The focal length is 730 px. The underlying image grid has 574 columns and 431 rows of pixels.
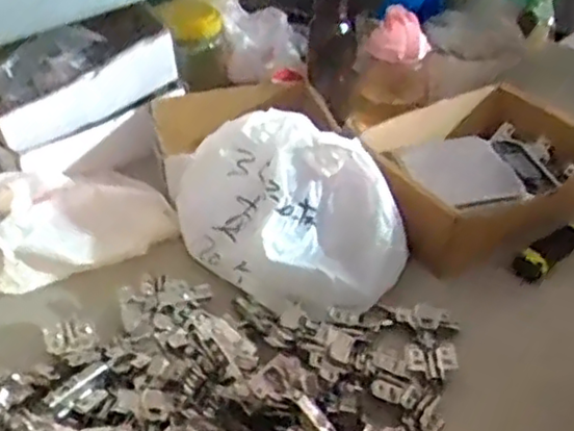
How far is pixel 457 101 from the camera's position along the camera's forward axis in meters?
1.056

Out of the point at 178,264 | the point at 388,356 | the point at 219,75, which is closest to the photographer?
the point at 388,356

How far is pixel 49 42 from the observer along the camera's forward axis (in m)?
1.072

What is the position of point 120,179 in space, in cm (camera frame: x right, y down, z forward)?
(-25.6, -5.5, 111.9)

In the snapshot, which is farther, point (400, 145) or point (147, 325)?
point (400, 145)

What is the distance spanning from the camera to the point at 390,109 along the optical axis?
1.219 metres

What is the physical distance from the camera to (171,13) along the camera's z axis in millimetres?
1223

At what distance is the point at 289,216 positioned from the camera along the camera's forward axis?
84.4 cm

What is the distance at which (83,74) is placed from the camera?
3.412 ft

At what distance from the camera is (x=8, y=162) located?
3.497 ft

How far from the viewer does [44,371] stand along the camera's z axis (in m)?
0.785

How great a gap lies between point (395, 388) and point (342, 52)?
0.631 m

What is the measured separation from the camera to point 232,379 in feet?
2.390

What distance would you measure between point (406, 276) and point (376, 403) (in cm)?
24.7

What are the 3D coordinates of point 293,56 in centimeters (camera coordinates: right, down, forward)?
(1.3, -29.9, 137.2)

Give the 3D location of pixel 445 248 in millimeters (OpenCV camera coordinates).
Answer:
(222, 46, 1014)

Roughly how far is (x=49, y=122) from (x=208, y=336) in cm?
46.5

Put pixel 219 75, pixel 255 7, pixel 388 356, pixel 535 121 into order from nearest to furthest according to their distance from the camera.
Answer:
pixel 388 356, pixel 535 121, pixel 219 75, pixel 255 7

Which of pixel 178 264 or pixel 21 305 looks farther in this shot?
pixel 178 264

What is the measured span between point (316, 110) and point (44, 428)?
643 millimetres

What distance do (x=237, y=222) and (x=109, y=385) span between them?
251 mm

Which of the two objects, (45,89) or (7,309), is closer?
(7,309)

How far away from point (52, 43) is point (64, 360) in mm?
519
